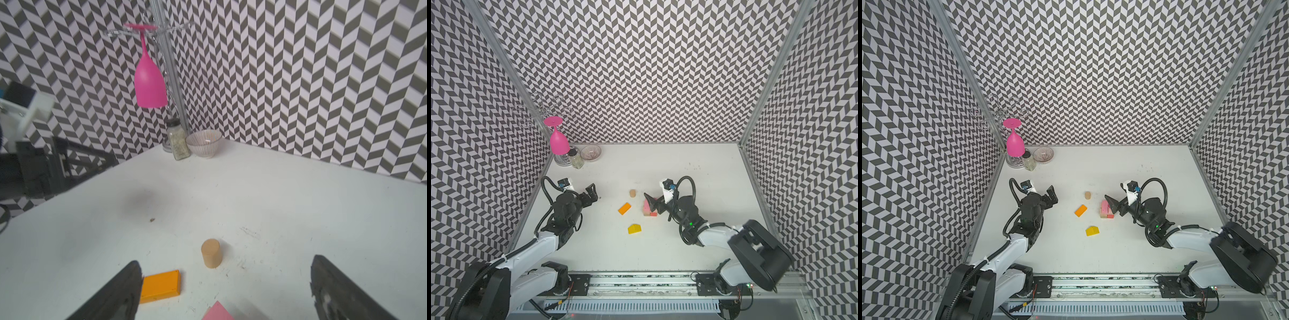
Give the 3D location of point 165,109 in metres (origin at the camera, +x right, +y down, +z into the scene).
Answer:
(-0.204, -0.202, 0.797)

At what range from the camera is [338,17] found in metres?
0.354

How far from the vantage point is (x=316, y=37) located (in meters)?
0.387

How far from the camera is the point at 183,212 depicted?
379mm

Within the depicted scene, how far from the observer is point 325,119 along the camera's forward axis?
435mm

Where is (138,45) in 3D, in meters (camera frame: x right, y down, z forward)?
(-0.264, -0.380, 0.669)

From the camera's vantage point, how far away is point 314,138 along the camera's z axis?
0.467 metres

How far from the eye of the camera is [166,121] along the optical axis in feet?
1.792

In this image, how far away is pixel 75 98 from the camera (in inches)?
22.41

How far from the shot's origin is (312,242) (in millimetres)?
277

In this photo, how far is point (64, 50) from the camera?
532 mm

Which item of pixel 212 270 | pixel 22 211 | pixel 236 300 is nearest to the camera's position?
pixel 236 300

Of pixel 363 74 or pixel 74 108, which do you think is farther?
pixel 74 108

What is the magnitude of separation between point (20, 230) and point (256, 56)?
0.693m

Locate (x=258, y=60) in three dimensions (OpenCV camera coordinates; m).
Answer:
(0.122, -0.245, 0.481)

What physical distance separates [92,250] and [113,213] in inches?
3.61

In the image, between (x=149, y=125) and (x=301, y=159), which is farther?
(x=149, y=125)

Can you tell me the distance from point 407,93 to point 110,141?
31.81 inches

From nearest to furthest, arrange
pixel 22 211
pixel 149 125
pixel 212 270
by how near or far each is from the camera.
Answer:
pixel 212 270 < pixel 22 211 < pixel 149 125

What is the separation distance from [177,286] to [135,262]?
0.629 ft

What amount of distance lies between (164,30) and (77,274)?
1.781ft

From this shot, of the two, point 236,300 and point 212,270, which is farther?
point 212,270

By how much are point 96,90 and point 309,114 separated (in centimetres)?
64.6
